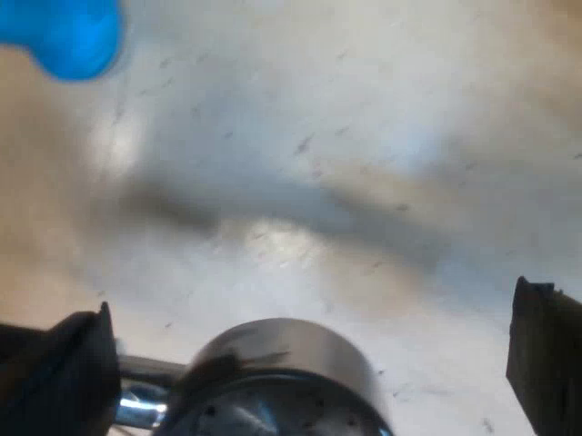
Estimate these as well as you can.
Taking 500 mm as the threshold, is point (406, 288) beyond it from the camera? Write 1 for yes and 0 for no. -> 0
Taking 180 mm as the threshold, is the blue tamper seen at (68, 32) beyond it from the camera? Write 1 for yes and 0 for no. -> 1
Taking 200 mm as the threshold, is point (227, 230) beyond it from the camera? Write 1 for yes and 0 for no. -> 1
